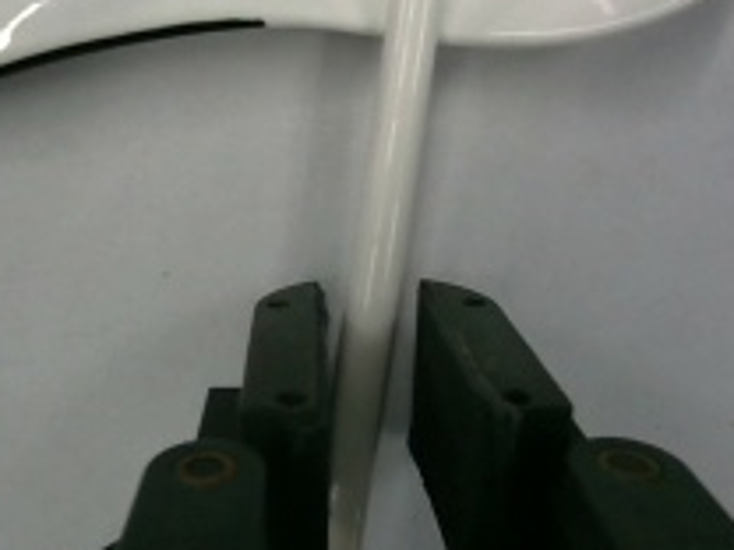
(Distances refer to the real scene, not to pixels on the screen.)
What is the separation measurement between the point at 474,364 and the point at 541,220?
0.135 ft

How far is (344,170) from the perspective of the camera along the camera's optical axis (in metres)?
0.109

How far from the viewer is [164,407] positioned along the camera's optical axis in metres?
0.108

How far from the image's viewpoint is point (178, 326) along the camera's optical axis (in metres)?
0.108

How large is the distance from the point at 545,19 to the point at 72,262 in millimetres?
71

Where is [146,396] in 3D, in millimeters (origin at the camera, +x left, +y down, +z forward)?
(32, 18, 108)

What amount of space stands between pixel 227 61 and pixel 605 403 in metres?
0.073

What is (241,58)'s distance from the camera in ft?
0.349

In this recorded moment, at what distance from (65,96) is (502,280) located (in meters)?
0.067

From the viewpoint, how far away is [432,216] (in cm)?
11.1

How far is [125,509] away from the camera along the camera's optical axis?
0.356 feet

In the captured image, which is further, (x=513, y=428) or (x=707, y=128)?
(x=707, y=128)

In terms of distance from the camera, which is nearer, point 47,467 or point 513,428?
point 513,428

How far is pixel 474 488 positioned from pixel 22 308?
69 millimetres

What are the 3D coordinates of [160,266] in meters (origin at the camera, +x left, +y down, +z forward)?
(0.029, -0.001, 0.107)

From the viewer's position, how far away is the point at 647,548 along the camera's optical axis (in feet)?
0.195

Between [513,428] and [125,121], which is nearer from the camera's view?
[513,428]

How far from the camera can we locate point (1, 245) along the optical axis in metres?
0.104

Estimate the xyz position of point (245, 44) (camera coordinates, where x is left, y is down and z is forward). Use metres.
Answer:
(0.017, -0.032, 0.106)

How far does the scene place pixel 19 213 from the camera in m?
0.105
